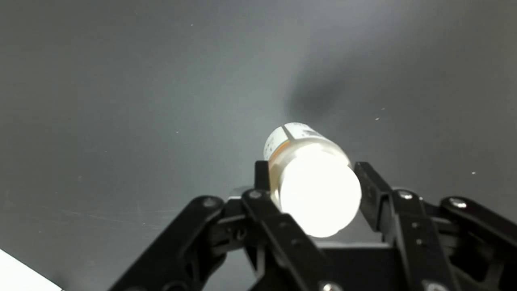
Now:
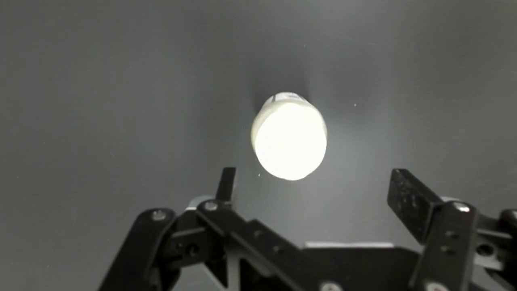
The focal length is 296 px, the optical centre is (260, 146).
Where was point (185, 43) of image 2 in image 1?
[83, 43]
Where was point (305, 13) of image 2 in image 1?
[162, 58]
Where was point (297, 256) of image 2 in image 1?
on the gripper
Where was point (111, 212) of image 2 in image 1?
[5, 132]
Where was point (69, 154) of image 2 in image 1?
out of view
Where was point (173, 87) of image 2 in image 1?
[68, 68]
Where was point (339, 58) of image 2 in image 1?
[176, 95]
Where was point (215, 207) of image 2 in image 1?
on the gripper
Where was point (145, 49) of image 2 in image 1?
[56, 35]
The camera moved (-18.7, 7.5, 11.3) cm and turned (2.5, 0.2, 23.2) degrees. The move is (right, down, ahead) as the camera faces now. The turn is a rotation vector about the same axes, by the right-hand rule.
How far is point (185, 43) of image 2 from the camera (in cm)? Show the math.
Same point in image 1: (83, 43)
Lens distortion: small
Corrected for the turn = (83, 43) rotated by (-2.5, -0.2, -23.2) degrees = (60, 134)
Shift in x = 60 − 185 = -125 px
Pixels from centre = 60 − 260 = -200 px
Depth = (focal length × move right − pixels from centre × move ahead) ÷ shift = (296 × (-18.7) − (-200) × 11.3) ÷ (-125) = (-5535.2 − (-2260)) ÷ (-125) = -3275.2 ÷ (-125) = 26.2 cm
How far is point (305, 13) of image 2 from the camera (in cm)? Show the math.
Same point in image 1: (162, 58)
Lens distortion: small
Corrected for the turn = (162, 58) rotated by (-2.5, -0.2, -23.2) degrees = (138, 117)
Shift in x = 138 − 305 = -167 px
Pixels from centre = 138 − 260 = -122 px
Depth = (focal length × move right − pixels from centre × move ahead) ÷ shift = (296 × (-18.7) − (-122) × 11.3) ÷ (-167) = (-5535.2 − (-1378.6)) ÷ (-167) = -4156.6 ÷ (-167) = 24.9 cm
